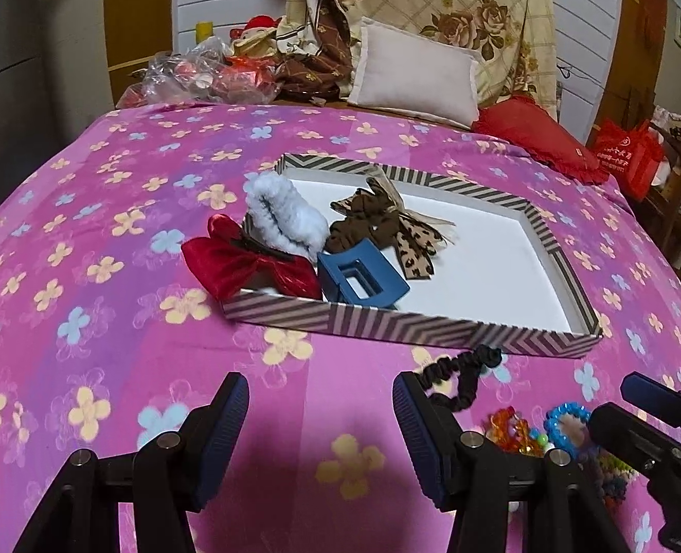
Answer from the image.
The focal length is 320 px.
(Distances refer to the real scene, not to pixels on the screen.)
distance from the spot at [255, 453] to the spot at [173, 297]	14.5 centimeters
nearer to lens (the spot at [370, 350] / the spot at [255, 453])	the spot at [255, 453]
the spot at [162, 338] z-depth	20.7 centimeters
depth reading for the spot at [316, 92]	79.6 centimeters
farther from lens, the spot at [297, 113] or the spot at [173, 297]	the spot at [297, 113]
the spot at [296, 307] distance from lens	20.5 centimeters
